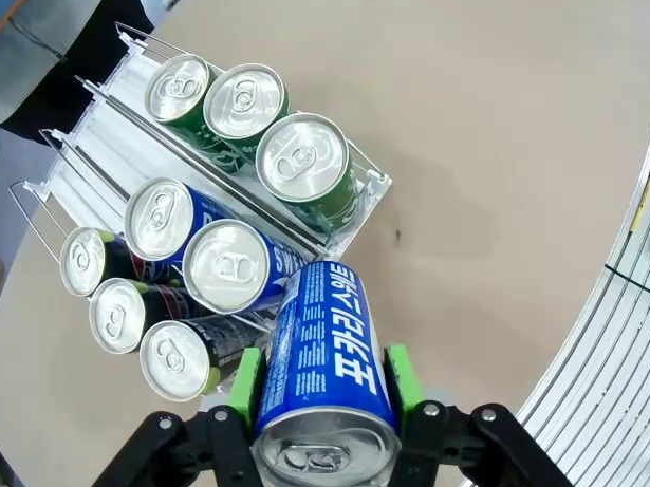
Is the spot at [601, 318] more remote from the camera than the Pocari Sweat can at [320, 363]?
yes
Is the spot at [196, 117] more remote from the camera than the spot at [348, 344]?
yes
Is the spot at [280, 256] more remote from the camera than the spot at [363, 331]?
yes
Checking: how far is the spot at [560, 189] from my camera right now?
roughly 12.3 inches
From the viewpoint of this shot, is the spot at [614, 188] under 24 inches away?
yes
